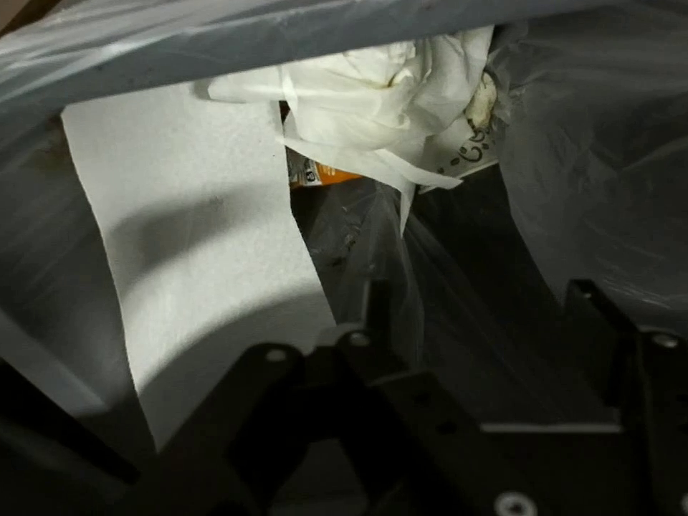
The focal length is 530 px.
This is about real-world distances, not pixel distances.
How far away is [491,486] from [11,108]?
186 millimetres

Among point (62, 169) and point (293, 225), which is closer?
point (62, 169)

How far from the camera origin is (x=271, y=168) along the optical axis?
0.388m

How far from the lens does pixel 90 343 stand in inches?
11.92

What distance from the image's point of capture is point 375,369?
0.111 m

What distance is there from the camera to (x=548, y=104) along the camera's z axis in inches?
12.40

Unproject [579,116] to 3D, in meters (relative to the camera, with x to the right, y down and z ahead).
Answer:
(0.132, -0.080, 0.287)

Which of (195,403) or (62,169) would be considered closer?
(62,169)

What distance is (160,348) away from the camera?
13.96 inches

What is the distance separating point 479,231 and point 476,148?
8.1 centimetres

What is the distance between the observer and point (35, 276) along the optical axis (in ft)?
0.869

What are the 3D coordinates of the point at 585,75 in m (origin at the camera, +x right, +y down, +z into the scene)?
(0.141, -0.107, 0.298)

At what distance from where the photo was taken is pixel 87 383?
0.306 m

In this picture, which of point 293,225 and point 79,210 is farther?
point 293,225

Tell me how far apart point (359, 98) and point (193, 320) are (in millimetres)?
192

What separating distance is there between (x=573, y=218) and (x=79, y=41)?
255 millimetres

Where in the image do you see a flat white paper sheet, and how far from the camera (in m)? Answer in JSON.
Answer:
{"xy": [205, 237], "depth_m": 0.377}

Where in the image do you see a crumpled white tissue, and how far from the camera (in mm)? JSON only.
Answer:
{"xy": [385, 100], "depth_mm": 347}

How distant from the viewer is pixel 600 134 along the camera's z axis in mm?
273
